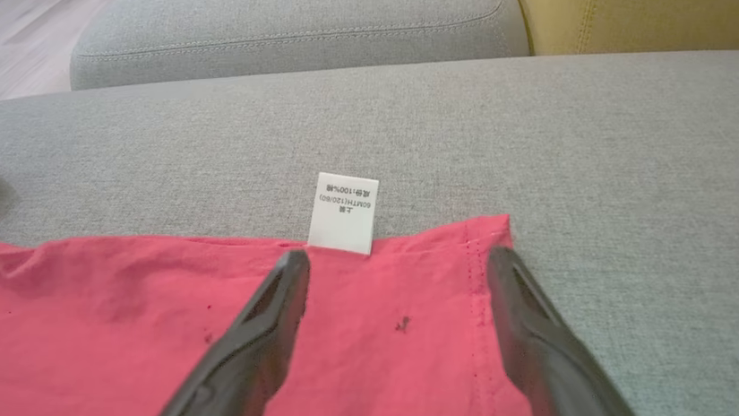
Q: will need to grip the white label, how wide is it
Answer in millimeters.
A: 28 mm.
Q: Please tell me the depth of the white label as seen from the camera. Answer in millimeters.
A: 197 mm.
